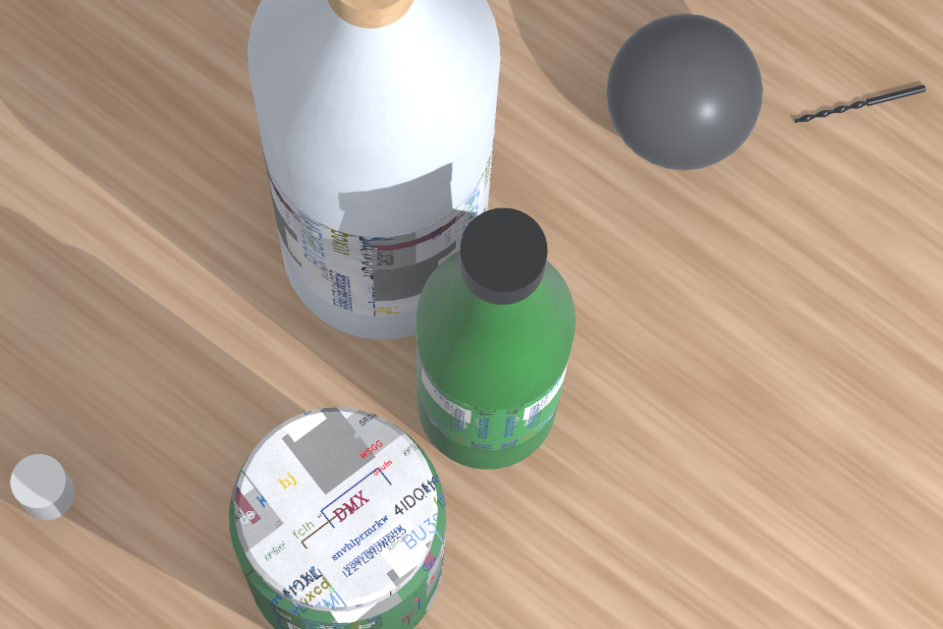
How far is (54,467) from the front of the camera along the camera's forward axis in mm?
1079

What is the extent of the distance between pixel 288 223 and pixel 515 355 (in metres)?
0.117

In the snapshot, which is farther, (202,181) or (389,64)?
(202,181)

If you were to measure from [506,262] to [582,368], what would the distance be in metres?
0.235

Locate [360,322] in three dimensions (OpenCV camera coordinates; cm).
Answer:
(-4.6, 0.4, 110.0)

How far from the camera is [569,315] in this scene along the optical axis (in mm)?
977

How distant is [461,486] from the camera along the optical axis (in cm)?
110.8

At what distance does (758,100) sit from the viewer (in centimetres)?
110.7

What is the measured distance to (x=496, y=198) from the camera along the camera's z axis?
114.1cm

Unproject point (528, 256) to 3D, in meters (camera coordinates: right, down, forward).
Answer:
(0.020, -0.020, 0.894)

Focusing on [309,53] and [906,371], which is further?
[906,371]

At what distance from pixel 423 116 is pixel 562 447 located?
265mm

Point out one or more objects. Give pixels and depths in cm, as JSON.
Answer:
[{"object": "cap", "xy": [42, 486], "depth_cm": 107.7}]

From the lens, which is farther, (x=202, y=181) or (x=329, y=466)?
(x=202, y=181)

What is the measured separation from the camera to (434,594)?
3.536ft

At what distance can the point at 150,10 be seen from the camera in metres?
1.161

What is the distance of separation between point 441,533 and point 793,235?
0.239 meters

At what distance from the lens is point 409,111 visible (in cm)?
88.1
